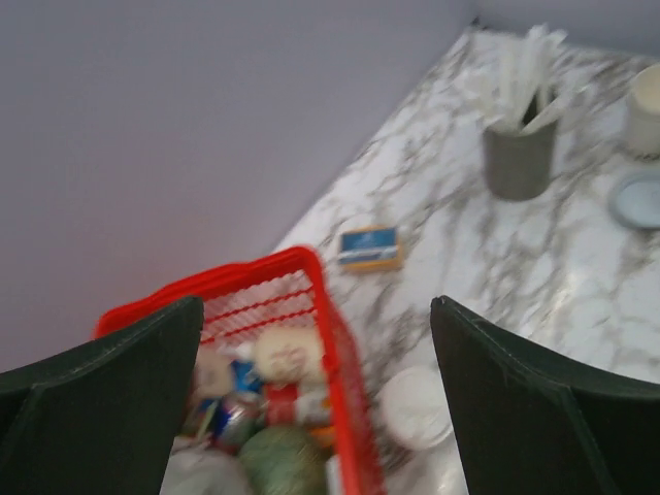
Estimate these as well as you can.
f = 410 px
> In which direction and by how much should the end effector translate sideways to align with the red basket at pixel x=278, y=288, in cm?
6.9 centimeters left
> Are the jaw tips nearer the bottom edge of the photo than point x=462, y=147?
yes
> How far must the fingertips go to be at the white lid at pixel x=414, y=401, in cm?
36.7 centimeters
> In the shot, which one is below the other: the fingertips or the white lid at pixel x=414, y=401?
the white lid at pixel x=414, y=401
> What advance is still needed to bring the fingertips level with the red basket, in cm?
24.5 centimeters
